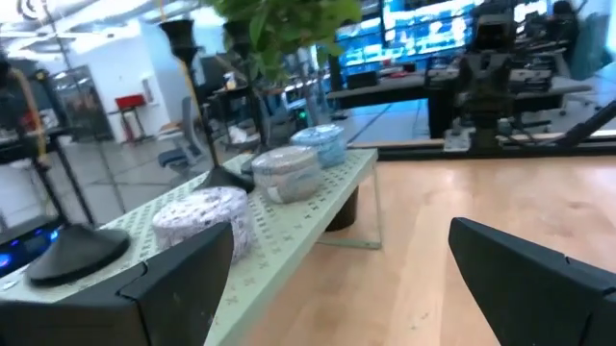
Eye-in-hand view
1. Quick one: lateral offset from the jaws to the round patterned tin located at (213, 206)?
left by 7.0 cm
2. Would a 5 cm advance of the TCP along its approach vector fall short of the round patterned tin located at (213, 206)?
yes
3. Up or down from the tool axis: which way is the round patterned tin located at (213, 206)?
down
